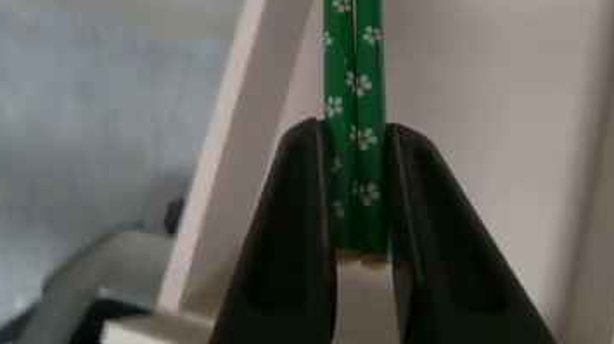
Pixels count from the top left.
Query: Given 96 inches, is the point at (40,152) nearer the camera than that? Yes or no?
Result: yes
Query: Order the point at (462,108) and the point at (42,28) by distance to the camera: which is closest?
Result: the point at (462,108)
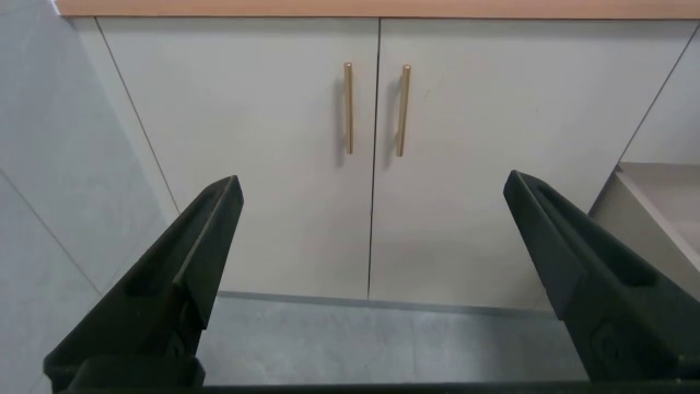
Query: Given 35 inches, is the point at (7,197) nearer the camera than that? Yes or no?
Result: yes
Query: Order the point at (477,294) and the point at (140,235) by distance to the camera: which is closest?
Result: the point at (140,235)
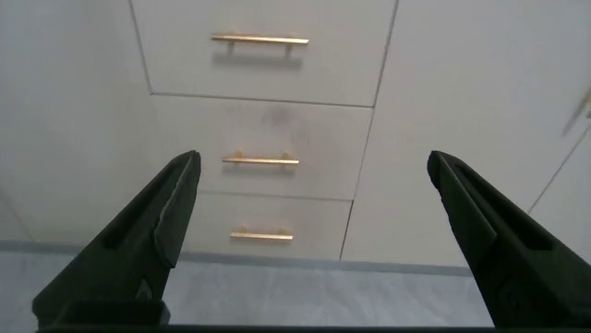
Query: Given 42 inches, is the point at (273,277) nearer the camera than that? Yes or no?
Result: yes
Query: Order the point at (417,237) and the point at (38,123) by distance to the camera: which is closest?
Result: the point at (38,123)
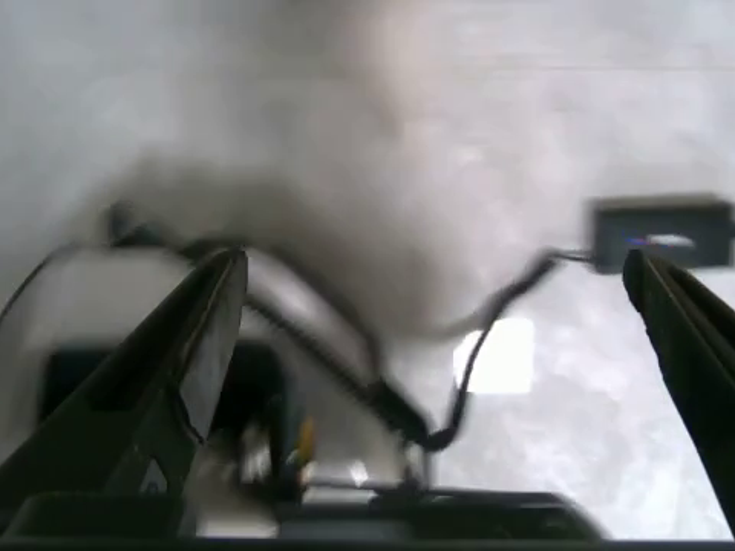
Query: Given 20 inches, is the point at (574,60) nearer the camera than that? Yes or no?
Result: no
